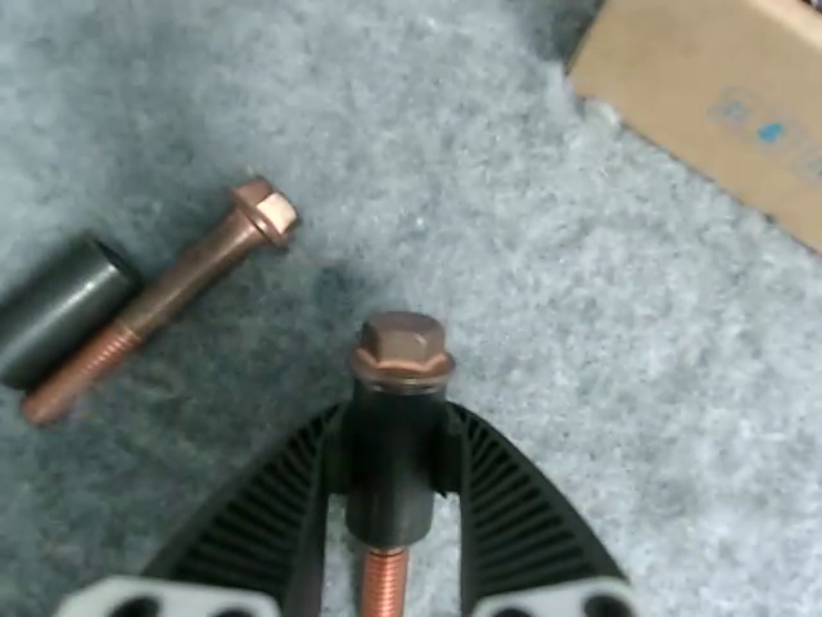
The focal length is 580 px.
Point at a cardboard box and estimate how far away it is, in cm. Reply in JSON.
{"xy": [719, 97], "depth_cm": 12.4}
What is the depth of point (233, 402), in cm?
13.1
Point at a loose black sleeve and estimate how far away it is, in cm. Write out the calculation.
Position in the image: (58, 310)
Edges: (27, 280), (82, 341)
Size in the image = sqrt((82 - 27)^2 + (341 - 280)^2) = 82 px
True size: about 1.7 cm
Depth = focal length * true size / size in the image = 580 * 1.7 / 82 = 12.0 cm
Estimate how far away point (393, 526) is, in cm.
11.3
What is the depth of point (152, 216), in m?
0.137
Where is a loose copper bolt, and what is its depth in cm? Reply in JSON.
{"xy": [161, 300], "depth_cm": 12.5}
